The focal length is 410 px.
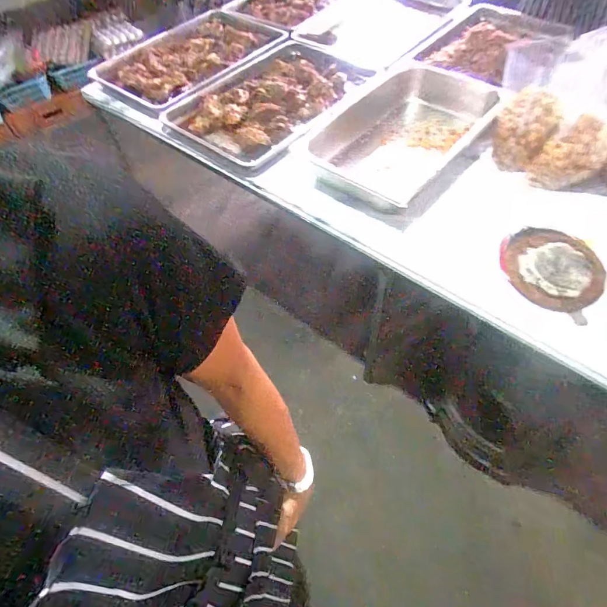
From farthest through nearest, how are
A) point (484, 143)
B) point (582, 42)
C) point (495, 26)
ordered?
1. point (495, 26)
2. point (582, 42)
3. point (484, 143)

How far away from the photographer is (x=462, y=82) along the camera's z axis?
1.107 m

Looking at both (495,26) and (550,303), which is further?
(495,26)

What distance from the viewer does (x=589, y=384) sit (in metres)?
1.163

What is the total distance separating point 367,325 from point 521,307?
1.738ft

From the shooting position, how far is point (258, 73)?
125.6 centimetres

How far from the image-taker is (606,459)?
1164 millimetres

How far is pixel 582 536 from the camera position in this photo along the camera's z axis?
119.0cm

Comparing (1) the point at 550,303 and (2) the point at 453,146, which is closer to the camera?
(1) the point at 550,303

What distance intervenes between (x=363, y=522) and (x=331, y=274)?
0.874 metres

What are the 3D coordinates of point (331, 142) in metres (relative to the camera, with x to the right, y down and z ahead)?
(0.074, -0.423, 1.073)

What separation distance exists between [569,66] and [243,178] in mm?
883

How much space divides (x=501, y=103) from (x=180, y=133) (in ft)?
2.816

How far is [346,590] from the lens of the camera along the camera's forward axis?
134.0cm

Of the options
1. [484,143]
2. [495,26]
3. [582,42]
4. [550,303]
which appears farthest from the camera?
[495,26]

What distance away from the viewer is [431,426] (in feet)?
4.562

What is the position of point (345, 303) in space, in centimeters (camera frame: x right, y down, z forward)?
(15.0, -0.1, 144.5)

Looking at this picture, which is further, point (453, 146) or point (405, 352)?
point (405, 352)

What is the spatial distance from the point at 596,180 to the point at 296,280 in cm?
92.1

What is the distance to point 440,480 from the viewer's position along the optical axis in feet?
4.494

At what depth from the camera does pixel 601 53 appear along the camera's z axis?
1.092m

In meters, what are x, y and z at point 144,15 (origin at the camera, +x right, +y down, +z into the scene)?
(-0.904, -1.636, 2.317)

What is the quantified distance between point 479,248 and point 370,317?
1.543ft
